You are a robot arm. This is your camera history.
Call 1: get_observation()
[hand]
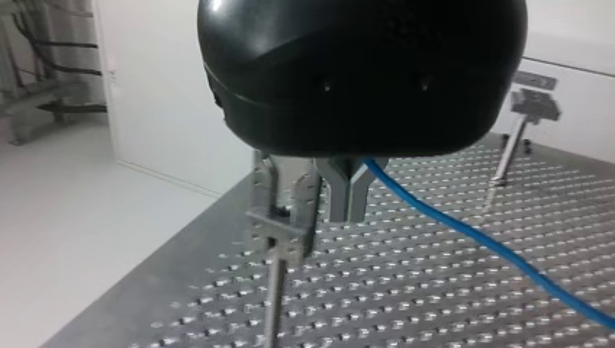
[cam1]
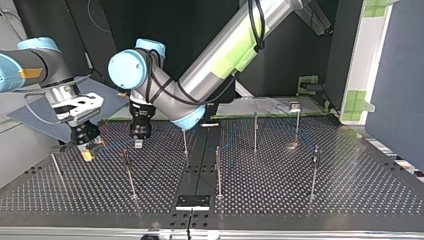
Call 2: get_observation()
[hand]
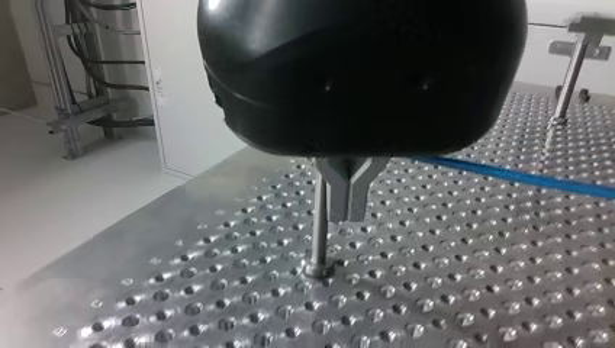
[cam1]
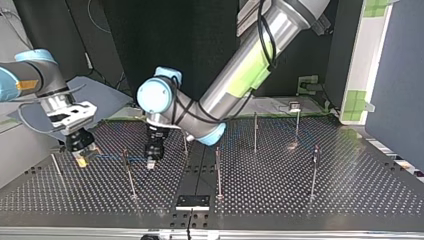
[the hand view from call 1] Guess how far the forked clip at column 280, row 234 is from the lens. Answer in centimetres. 20.2
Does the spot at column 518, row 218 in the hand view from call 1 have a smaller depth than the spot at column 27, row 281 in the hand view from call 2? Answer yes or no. No.
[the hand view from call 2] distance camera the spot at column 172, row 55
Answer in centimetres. 149.5
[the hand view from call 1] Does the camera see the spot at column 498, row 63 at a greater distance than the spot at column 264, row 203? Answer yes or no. No.
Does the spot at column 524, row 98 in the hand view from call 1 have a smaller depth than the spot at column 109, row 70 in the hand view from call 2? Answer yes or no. Yes.
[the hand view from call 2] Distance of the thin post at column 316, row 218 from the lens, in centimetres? 23.3
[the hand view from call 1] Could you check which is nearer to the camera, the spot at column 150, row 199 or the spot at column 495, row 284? spot at column 495, row 284
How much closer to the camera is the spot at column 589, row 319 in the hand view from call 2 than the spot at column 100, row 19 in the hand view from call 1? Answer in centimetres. 120.7
